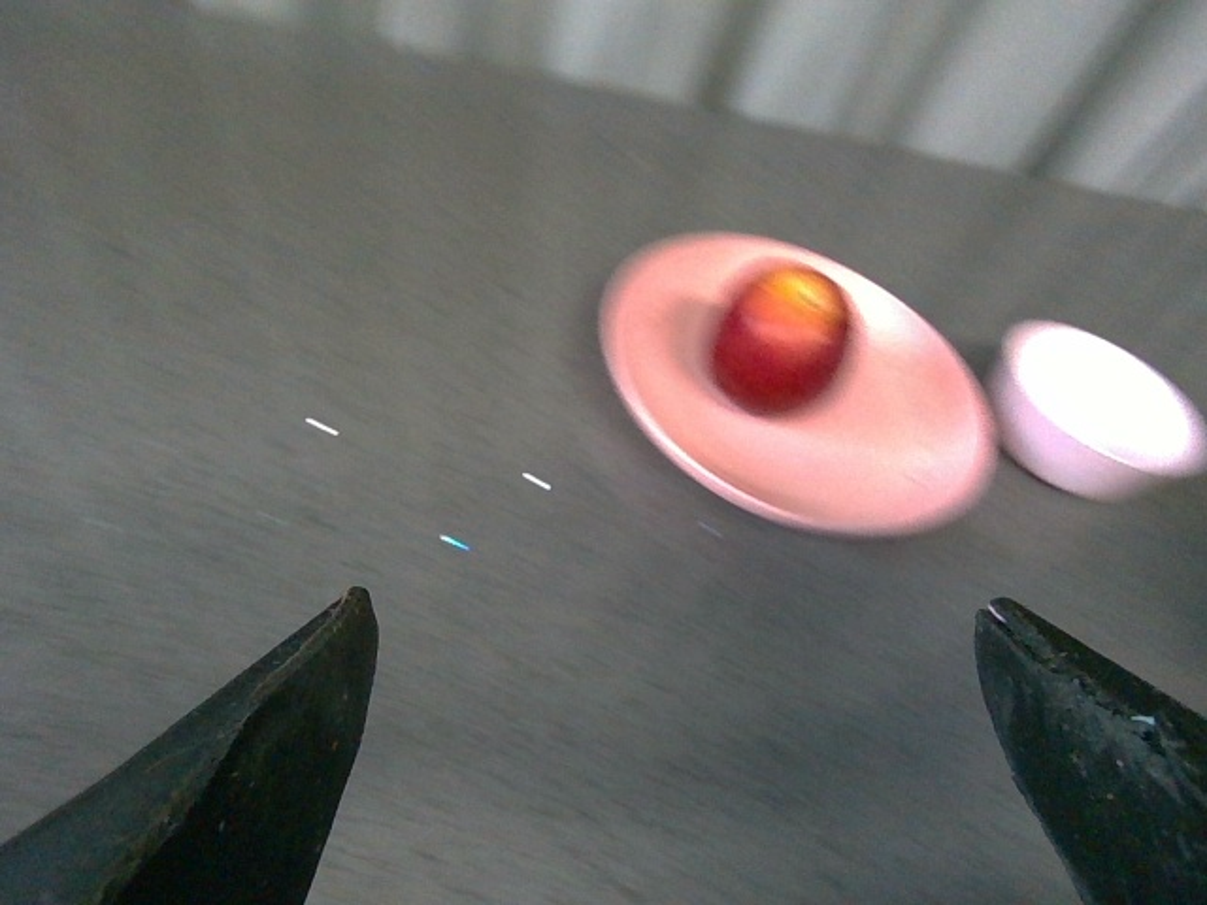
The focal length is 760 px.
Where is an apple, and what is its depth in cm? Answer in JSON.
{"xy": [785, 325], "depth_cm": 37.5}
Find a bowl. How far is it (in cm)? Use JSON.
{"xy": [1058, 432], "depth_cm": 42.6}
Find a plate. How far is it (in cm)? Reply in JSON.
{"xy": [891, 453], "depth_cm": 42.6}
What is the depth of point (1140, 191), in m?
0.770
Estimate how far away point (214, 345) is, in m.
0.375
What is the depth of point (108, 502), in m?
0.309
